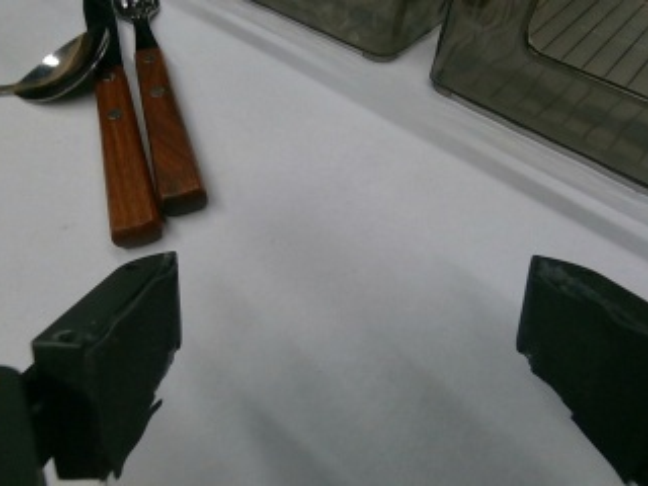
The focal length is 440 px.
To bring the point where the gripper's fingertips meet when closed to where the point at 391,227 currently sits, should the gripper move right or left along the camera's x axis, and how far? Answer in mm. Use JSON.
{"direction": "right", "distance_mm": 19}

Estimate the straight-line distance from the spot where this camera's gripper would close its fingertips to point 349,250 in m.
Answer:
0.034

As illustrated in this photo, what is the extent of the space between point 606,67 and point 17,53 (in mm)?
286

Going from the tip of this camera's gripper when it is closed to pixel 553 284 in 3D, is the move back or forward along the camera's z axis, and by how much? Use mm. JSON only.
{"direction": "back", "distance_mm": 30}

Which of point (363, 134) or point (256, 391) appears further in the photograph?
point (363, 134)

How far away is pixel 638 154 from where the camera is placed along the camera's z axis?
160mm

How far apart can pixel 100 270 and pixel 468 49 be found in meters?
0.160

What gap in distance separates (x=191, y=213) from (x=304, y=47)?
11.4 centimetres

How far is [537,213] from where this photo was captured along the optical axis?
158mm

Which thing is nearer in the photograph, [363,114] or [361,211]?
[361,211]

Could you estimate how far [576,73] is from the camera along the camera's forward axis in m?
0.157

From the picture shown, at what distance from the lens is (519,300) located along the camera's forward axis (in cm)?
13.7

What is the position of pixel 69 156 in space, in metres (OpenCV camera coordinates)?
(-0.101, -0.034, 0.169)

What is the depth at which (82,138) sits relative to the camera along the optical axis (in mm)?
176

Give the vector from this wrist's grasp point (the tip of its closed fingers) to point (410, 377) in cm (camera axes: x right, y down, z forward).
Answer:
(2.0, 3.0, 0.9)

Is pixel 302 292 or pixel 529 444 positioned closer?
pixel 529 444

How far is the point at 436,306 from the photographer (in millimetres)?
135

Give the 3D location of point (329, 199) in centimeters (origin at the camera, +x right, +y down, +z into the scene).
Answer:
(0.2, -1.6, 16.0)

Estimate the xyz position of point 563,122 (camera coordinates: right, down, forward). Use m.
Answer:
(0.091, -0.046, 0.170)

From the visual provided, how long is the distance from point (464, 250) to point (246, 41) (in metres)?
0.154

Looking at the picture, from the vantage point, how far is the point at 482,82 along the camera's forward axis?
181 mm

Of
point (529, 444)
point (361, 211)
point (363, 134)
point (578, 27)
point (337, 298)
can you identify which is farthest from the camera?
point (578, 27)

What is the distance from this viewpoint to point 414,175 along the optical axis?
0.168m

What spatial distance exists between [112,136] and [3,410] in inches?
5.29

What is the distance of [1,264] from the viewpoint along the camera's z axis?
139 millimetres

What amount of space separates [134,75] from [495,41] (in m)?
0.156

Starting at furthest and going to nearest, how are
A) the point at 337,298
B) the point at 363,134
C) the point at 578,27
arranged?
the point at 578,27 > the point at 363,134 > the point at 337,298
